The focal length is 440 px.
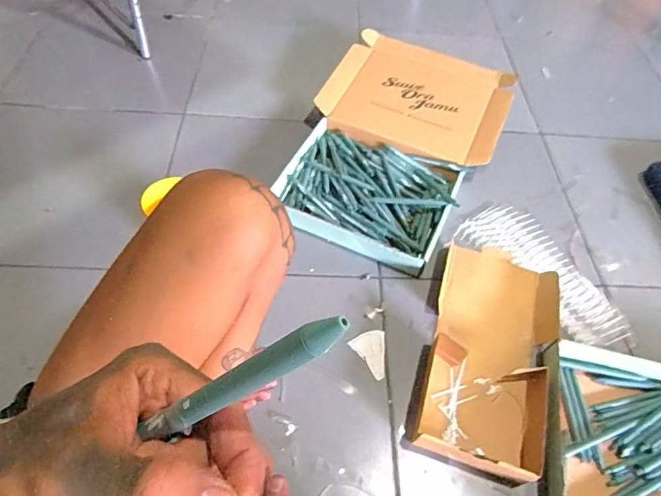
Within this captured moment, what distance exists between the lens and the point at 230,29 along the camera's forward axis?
118.5 centimetres

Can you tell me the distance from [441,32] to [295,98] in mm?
462

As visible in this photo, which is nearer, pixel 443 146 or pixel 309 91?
pixel 443 146

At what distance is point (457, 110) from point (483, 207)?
0.22 m

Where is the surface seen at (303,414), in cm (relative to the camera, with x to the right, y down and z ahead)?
(-3.8, 23.4, 62.4)

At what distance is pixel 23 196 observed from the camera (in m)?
0.82

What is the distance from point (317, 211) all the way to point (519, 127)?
508 mm

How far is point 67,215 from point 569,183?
0.97 meters

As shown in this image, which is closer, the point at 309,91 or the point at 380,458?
the point at 380,458

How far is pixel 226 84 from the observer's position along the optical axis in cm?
106.8

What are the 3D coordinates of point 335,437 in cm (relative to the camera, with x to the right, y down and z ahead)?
(0.7, 26.1, 61.0)

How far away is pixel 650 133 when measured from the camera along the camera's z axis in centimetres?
100.9

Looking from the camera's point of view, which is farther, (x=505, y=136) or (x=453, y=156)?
(x=505, y=136)

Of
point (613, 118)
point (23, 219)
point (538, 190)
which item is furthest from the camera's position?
point (613, 118)

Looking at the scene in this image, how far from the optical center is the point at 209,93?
105.2cm

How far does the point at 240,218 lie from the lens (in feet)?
1.08

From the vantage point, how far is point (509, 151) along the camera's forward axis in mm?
930

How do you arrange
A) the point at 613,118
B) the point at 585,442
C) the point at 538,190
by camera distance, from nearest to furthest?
the point at 585,442 < the point at 538,190 < the point at 613,118

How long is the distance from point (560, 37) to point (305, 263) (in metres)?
1.00

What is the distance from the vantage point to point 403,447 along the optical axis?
606 millimetres

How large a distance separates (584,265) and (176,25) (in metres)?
1.12

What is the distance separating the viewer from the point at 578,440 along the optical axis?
2.007 ft

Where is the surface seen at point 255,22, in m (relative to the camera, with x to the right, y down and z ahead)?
(-0.204, -0.610, 1.201)
